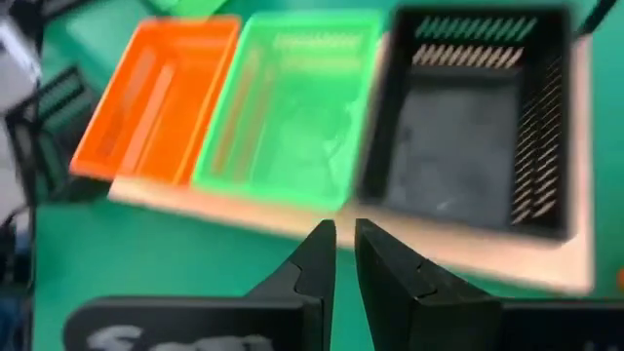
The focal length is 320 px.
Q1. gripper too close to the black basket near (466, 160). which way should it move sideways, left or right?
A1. Left

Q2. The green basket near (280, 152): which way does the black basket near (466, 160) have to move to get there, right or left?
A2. Left

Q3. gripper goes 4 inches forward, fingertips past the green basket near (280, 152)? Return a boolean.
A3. False

